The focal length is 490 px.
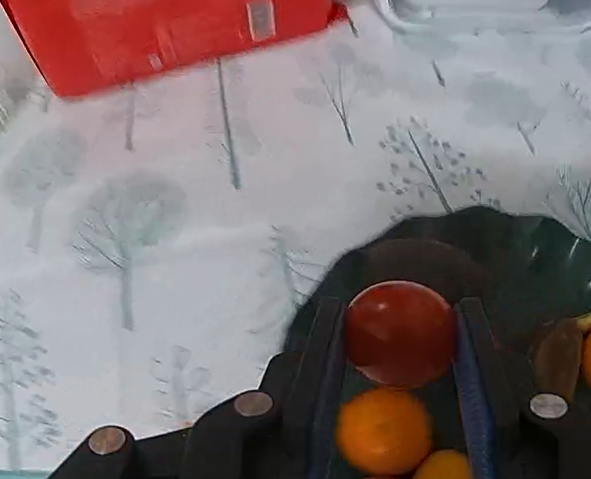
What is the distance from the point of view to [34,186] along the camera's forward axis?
0.368 m

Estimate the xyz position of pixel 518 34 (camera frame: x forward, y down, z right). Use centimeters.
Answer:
(41.3, -20.4, 21.6)

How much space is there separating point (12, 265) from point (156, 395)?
0.162m

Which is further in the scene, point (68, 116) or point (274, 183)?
point (68, 116)

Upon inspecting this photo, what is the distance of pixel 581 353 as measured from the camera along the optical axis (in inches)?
8.94

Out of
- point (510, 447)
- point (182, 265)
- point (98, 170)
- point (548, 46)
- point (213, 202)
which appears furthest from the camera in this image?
point (548, 46)

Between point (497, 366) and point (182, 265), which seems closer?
point (497, 366)

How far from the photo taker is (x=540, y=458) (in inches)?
2.67

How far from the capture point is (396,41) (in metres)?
0.416

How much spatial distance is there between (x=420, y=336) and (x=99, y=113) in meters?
0.383

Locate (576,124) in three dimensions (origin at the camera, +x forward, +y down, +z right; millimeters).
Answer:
(346, -94, 231)

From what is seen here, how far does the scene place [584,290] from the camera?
0.261 m

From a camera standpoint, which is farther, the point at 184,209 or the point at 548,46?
the point at 548,46

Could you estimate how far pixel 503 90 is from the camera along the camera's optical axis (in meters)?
0.372

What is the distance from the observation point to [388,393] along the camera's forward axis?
0.227 meters

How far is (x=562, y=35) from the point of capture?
0.409 metres

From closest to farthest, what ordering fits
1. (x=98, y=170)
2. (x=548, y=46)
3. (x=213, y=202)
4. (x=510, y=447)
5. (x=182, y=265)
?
(x=510, y=447) → (x=182, y=265) → (x=213, y=202) → (x=98, y=170) → (x=548, y=46)

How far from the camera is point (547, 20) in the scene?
403mm

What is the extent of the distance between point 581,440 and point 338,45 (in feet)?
1.356

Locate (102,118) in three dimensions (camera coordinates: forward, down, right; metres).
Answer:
(0.400, -0.102, -0.175)

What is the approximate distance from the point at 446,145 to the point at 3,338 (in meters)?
0.361

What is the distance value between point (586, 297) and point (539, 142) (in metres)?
0.141
